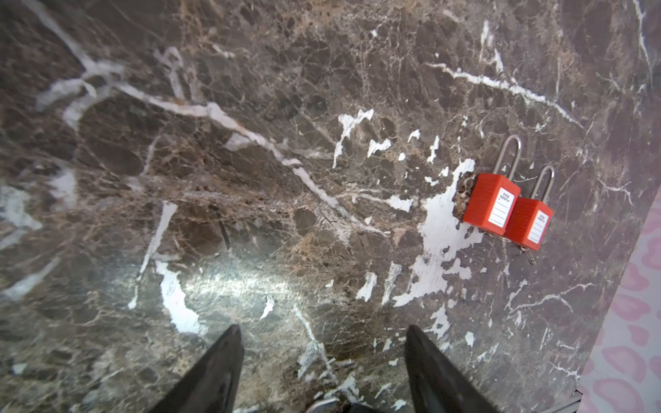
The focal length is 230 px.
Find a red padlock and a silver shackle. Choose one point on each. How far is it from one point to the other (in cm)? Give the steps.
Red padlock: pixel (496, 192), depth ≈ 20.2 cm
Silver shackle: pixel (513, 136), depth ≈ 22.2 cm
Offset across the image ≈ 6.0 cm
Depth offset = 22.2 - 20.2 = 2.0 cm
Straight-line distance = √(offset across the image² + depth offset²) = √(6.0² + 2.0²) = 6.3 cm
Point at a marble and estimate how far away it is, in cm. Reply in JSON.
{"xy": [244, 154], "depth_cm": 12.8}
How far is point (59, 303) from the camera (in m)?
0.107
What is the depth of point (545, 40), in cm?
22.2
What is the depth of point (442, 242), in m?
0.216
